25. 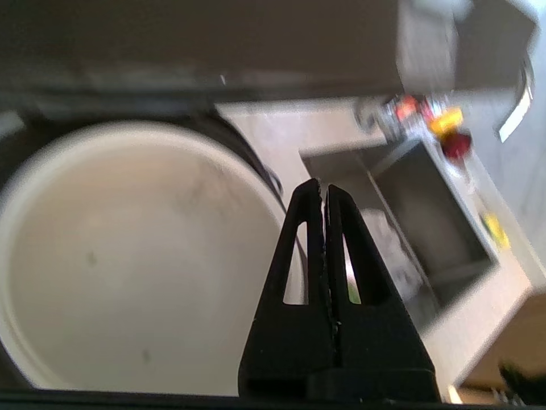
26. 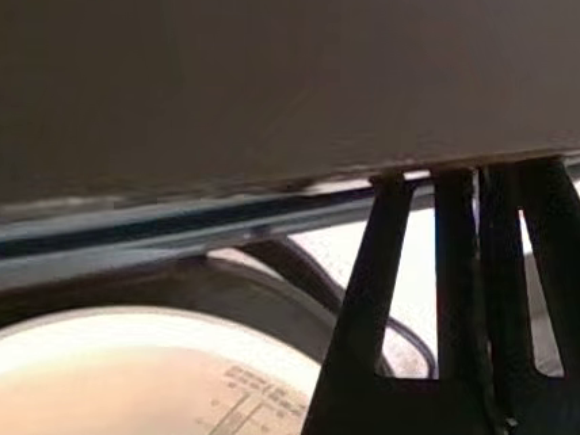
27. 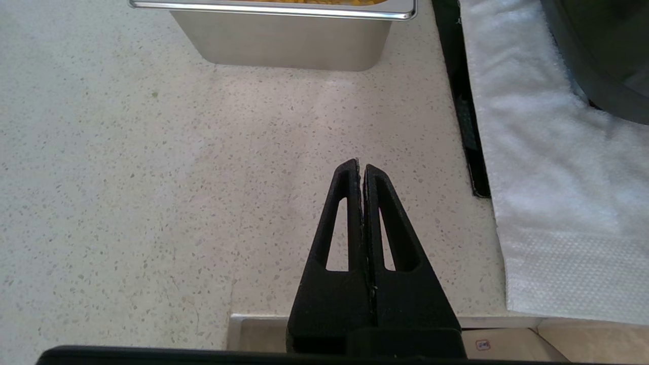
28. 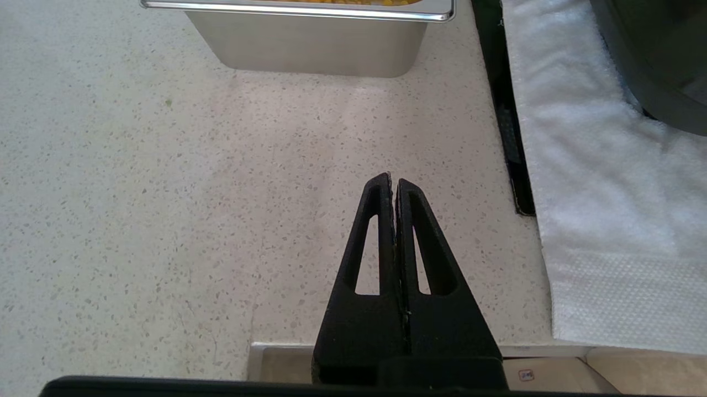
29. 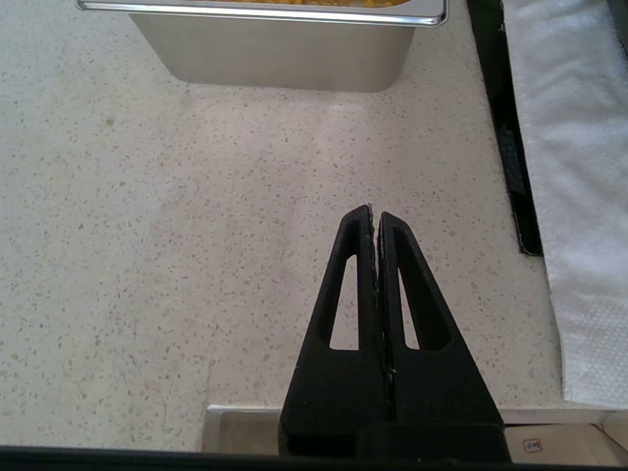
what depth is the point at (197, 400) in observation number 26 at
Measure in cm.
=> 41.7
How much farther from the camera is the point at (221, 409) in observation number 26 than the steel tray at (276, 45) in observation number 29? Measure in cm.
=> 10.1
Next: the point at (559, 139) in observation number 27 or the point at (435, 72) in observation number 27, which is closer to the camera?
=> point at (559, 139) in observation number 27
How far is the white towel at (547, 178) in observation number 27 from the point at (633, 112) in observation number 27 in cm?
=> 8.5
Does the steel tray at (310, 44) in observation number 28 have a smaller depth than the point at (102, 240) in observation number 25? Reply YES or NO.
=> YES
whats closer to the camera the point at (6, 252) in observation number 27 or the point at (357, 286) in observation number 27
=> point at (357, 286) in observation number 27
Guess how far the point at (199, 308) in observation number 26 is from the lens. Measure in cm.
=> 38.8
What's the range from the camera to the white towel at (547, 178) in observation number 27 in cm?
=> 29.7
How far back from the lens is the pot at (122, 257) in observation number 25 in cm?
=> 43.0
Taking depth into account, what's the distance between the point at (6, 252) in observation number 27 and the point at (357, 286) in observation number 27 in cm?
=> 36.3
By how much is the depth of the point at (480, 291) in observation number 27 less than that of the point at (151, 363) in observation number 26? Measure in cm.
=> 11.0
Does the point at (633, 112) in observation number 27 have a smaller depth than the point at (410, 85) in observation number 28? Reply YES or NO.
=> YES
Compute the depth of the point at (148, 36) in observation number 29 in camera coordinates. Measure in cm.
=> 33.1
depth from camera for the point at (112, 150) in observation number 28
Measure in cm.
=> 34.0
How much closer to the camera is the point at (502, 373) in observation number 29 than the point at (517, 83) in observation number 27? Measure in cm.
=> 8.3
